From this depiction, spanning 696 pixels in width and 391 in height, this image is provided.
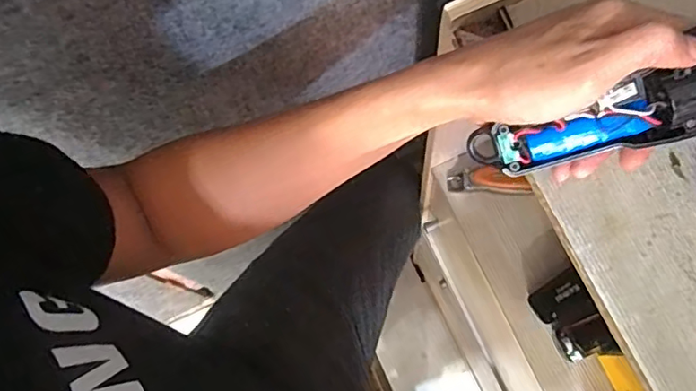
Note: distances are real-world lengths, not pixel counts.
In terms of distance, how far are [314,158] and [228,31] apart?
165 millimetres

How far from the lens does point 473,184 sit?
0.606 m

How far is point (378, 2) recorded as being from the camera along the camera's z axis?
505 millimetres

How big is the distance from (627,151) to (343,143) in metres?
0.170

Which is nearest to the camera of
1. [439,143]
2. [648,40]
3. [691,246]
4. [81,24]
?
[648,40]

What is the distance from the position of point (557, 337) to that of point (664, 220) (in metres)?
0.264

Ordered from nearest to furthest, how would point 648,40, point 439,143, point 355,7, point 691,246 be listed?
point 648,40 < point 691,246 < point 355,7 < point 439,143

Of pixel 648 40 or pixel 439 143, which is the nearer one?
pixel 648 40

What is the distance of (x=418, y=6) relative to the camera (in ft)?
1.740

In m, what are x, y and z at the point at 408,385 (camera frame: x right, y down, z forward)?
(0.132, 0.410, 1.178)

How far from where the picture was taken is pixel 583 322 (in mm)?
541

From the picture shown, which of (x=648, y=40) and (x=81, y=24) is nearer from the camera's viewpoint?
(x=648, y=40)

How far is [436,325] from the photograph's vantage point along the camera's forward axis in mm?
1200

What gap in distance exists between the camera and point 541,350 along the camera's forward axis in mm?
590

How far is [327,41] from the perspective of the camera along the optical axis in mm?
529

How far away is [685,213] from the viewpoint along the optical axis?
32.3 cm

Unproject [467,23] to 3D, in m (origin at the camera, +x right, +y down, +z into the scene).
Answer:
(0.080, -0.114, 0.369)

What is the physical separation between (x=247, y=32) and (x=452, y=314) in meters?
0.880

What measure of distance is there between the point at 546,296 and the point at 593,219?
25.0 centimetres

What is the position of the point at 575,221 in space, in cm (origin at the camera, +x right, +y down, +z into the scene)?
(13.8, 1.6, 33.0)

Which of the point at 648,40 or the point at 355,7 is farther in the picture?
the point at 355,7

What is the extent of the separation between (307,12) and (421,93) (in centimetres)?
20.5

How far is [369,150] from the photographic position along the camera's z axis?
351 millimetres
